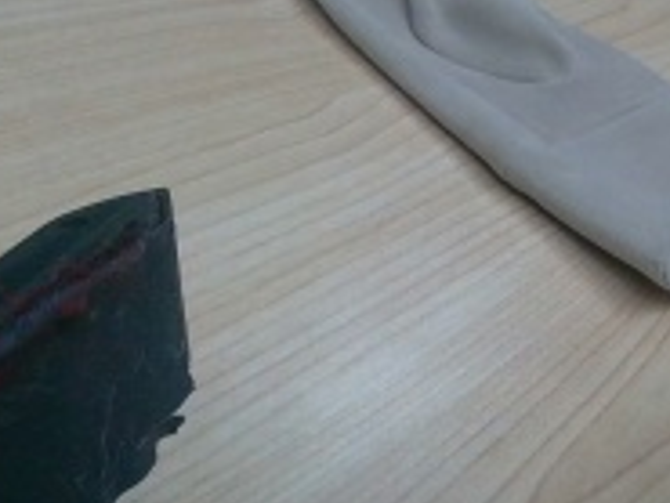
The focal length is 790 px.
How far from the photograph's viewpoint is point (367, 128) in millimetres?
236

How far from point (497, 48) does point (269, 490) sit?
0.574 feet

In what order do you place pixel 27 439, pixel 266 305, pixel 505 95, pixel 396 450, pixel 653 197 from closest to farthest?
1. pixel 27 439
2. pixel 396 450
3. pixel 266 305
4. pixel 653 197
5. pixel 505 95

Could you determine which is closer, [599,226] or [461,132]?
[599,226]

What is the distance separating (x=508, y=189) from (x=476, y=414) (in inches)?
3.08

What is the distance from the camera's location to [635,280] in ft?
0.655

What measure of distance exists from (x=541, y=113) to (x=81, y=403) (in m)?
0.200

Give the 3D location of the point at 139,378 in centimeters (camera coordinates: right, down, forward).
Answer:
(-1.8, 1.2, 8.2)

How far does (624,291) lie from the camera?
19.6cm

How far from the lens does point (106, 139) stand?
0.222 m

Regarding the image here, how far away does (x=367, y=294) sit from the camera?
0.189m

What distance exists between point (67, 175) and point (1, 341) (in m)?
0.153

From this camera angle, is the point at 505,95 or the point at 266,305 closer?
the point at 266,305

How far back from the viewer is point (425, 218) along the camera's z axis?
21.0cm

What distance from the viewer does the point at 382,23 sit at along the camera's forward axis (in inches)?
10.61

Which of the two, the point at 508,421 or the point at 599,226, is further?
the point at 599,226

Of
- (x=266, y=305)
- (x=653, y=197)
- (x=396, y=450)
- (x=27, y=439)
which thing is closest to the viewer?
(x=27, y=439)

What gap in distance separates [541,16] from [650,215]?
10.0cm

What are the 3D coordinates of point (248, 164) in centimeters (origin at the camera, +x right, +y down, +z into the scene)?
(-2.2, -2.4, 21.9)

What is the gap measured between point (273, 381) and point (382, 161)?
0.266ft

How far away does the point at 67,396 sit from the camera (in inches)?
2.83

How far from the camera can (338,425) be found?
16.4cm

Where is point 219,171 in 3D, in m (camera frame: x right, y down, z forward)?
(-0.029, -0.021, 0.216)
